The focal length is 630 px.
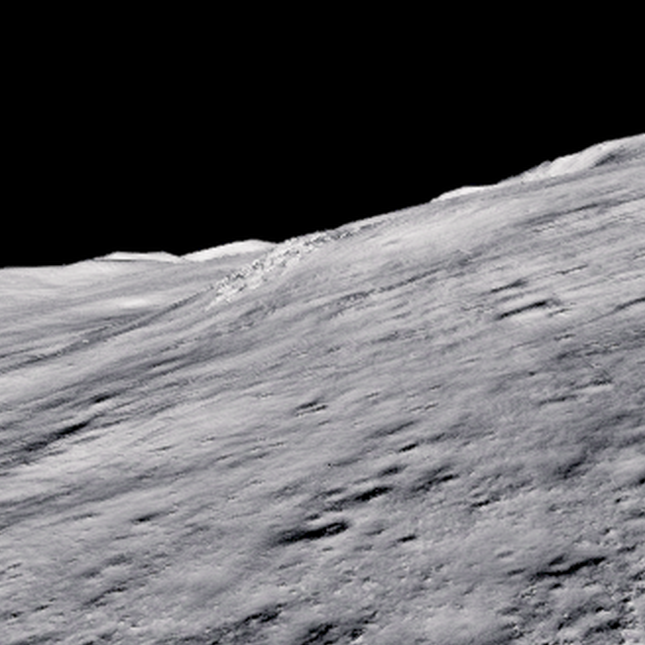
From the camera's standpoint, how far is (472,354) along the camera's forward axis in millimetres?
17369

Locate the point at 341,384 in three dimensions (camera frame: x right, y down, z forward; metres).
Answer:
(0.38, 1.67, 18.15)

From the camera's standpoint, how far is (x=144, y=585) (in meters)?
10.6

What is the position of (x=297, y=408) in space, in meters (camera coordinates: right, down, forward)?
(-0.78, 2.24, 17.33)

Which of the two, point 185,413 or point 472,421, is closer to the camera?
point 472,421

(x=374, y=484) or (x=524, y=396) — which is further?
(x=524, y=396)

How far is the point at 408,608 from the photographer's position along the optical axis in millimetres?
8638

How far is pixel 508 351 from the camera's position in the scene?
55.4 ft

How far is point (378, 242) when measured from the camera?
3837 centimetres

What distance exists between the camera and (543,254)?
26015mm

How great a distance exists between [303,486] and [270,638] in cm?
430

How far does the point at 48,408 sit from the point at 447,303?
1694cm

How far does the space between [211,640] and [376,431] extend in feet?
21.1

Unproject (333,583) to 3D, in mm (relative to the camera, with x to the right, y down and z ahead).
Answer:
(58, 3659, 9529)

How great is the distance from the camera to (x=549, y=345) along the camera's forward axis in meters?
16.5

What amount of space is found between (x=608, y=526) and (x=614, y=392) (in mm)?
4347

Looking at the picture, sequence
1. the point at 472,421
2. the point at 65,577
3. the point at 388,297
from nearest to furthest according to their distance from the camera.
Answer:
the point at 65,577 < the point at 472,421 < the point at 388,297

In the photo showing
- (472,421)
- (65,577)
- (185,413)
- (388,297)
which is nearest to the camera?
(65,577)

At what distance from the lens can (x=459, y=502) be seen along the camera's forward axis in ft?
35.7

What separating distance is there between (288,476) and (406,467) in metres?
2.49

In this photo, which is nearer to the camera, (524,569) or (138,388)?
(524,569)

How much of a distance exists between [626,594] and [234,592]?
511cm

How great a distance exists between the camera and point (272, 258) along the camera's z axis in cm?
4568
